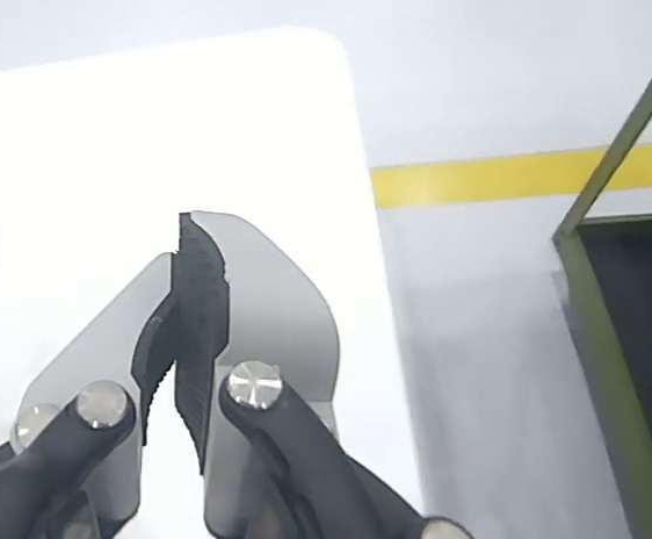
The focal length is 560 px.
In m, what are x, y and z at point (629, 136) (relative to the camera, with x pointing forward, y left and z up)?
(0.805, -0.382, 0.169)

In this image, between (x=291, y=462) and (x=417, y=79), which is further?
(x=417, y=79)

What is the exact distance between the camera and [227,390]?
0.281 ft

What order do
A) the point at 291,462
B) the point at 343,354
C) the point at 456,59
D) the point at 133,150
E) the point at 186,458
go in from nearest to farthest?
the point at 291,462 → the point at 186,458 → the point at 343,354 → the point at 133,150 → the point at 456,59

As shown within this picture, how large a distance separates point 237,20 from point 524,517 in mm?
1266

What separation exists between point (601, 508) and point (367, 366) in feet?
2.450

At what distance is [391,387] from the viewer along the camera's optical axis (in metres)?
0.332

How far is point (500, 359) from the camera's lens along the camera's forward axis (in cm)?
103.1

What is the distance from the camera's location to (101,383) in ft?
0.272

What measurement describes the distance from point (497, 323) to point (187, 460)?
2.787ft

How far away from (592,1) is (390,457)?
4.992 ft

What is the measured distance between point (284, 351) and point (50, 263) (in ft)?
1.037

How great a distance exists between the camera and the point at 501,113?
1.300 m

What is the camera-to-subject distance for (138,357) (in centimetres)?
9.6

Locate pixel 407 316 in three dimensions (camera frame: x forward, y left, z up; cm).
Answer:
(106.6, -13.4, -8.8)

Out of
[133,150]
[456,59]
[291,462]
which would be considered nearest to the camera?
[291,462]

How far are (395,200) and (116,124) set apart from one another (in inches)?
32.88

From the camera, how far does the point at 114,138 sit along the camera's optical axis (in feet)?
1.349

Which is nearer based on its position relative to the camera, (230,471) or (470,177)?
(230,471)

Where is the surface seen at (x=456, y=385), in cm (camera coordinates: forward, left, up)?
(100.3, -20.5, -19.6)

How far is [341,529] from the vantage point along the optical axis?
72 mm

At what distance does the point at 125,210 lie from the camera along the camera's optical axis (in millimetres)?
379

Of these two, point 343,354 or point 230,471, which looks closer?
point 230,471
